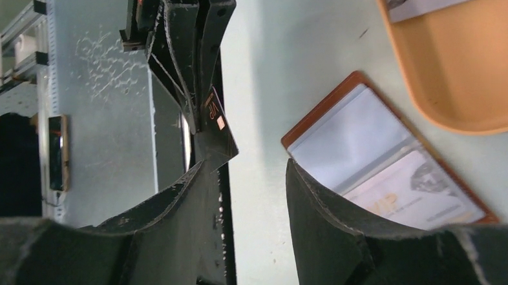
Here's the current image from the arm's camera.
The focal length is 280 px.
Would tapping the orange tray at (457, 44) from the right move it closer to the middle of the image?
Yes.
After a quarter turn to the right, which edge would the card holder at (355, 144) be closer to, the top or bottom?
Bottom.
